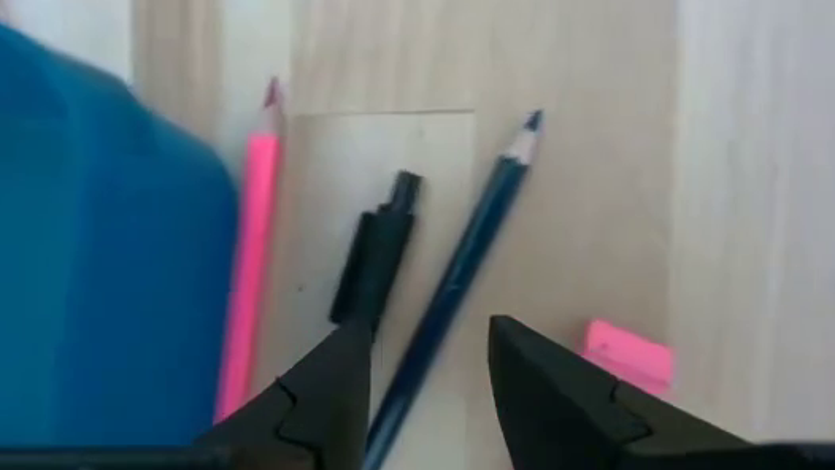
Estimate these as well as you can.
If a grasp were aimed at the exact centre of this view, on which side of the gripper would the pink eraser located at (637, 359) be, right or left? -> right
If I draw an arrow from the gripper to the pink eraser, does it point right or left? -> right
